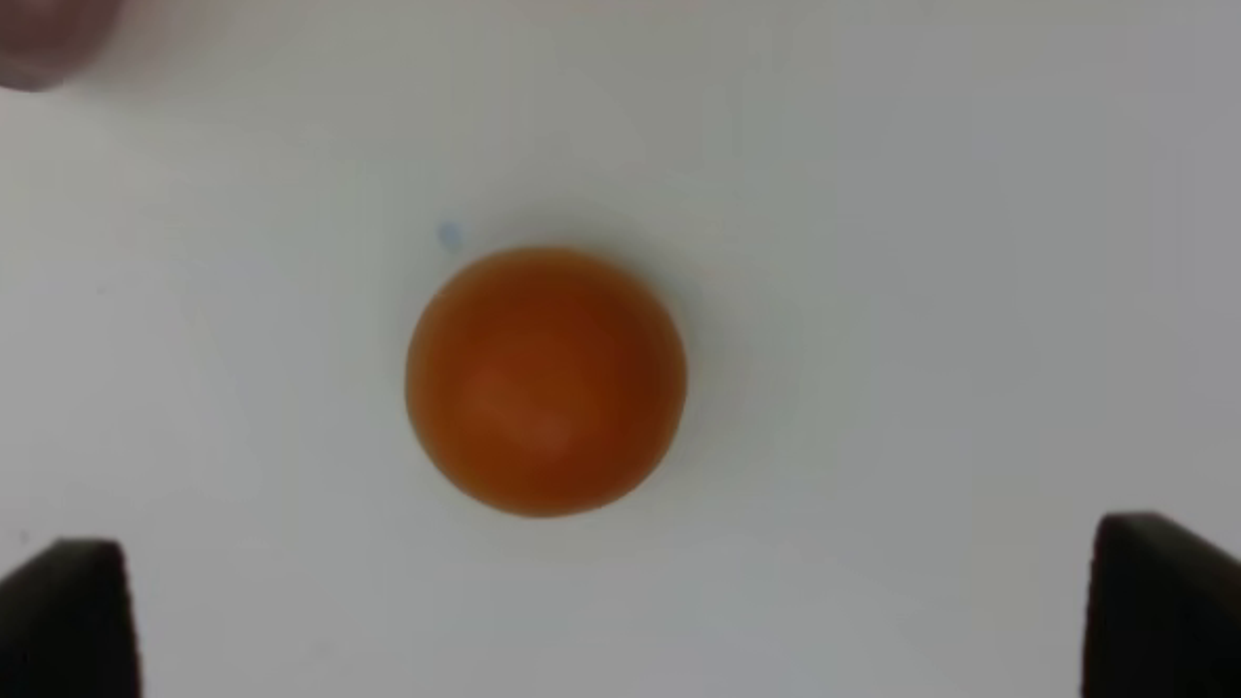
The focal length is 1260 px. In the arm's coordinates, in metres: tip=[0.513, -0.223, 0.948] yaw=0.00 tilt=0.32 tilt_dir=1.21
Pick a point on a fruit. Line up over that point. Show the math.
Fruit: at (543, 379)
Spot straight below the gripper: (501, 339)
Gap right in the image ≈ 0.008 m
Gap up in the image ≈ -0.008 m
Image right, in the arm's axes = (cos(yaw), sin(yaw)) = (cos(0.00), sin(0.00)) = (1.000, 0.000)
Image up, in the arm's axes = (-sin(yaw), cos(yaw)) = (0.000, 1.000)
Move = gap right × image right + gap up × image up = 0.008 × (1.000, 0.000) + (-0.008) × (0.000, 1.000) = (0.008, -0.008) m
Target = tip + move = (0.513, -0.223) + (0.008, -0.008) = (0.521, -0.231) m
Distance to move = √(0.008² + (-0.008)²) = 0.011 m
Lined up before the move (within 0.02 m)? 0.011 < 0.02, so yes
